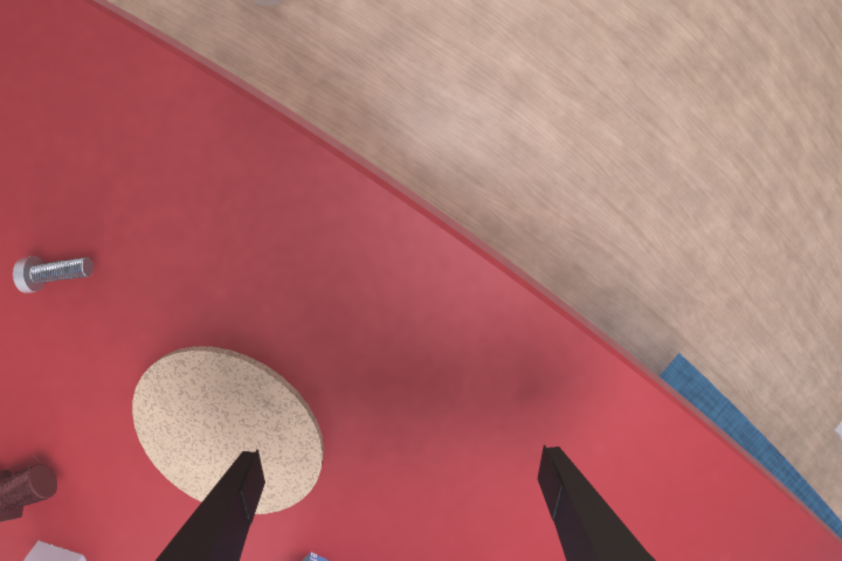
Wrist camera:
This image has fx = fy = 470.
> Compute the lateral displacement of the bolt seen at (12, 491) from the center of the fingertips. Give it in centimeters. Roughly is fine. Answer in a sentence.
The lateral offset of the bolt seen at (12, 491) from the gripper fingertips is 21cm to the left.
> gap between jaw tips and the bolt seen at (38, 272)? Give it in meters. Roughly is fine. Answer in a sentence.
The distance separating the bolt seen at (38, 272) from the fingertips is 0.16m.
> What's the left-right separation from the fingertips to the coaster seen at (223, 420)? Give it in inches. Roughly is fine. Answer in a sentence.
The TCP must translate sideways to align with the coaster seen at (223, 420), by 3in to the left.
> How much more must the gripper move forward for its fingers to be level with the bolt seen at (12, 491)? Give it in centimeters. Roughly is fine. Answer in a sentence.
The fingertips would come level with the bolt seen at (12, 491) after a forward move of 2cm.
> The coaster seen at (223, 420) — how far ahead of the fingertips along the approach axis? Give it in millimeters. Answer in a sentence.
The remaining forward travel before the fingers are even with the coaster seen at (223, 420) is 38mm.
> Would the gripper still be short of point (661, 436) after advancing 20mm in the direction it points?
yes
